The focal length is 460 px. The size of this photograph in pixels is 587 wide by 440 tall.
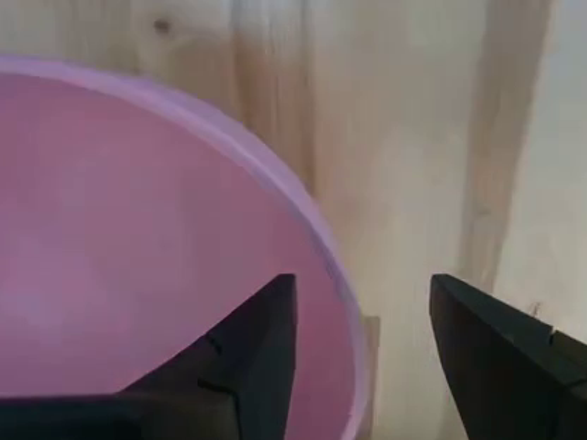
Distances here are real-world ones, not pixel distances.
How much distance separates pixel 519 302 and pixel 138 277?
0.15 m

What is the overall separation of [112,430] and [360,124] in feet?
0.45

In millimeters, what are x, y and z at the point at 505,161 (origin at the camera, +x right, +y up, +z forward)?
(75, 21, 156)

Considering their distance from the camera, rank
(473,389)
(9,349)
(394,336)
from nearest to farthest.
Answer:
(473,389), (9,349), (394,336)

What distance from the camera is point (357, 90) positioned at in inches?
6.00

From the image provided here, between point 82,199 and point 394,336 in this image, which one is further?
point 394,336

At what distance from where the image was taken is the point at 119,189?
157 millimetres

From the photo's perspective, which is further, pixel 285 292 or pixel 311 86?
pixel 311 86

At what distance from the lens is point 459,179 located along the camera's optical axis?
161mm

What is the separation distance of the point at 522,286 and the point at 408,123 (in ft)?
0.27

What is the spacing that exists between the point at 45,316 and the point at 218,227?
71 millimetres

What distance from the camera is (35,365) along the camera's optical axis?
0.559 feet

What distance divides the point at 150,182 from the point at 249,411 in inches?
4.25

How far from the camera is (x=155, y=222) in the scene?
0.541ft

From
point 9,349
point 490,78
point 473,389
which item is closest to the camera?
point 473,389

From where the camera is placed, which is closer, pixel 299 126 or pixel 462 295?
pixel 462 295

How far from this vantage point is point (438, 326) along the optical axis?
0.10 m

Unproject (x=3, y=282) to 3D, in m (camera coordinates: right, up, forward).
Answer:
(-0.098, -0.021, 0.164)

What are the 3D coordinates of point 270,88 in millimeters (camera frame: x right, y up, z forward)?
(-8, 44, 156)

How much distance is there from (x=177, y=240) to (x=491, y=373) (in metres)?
0.12

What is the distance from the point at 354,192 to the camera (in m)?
0.17

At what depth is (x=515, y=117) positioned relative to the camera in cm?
14.9

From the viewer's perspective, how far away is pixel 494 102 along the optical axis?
148 millimetres
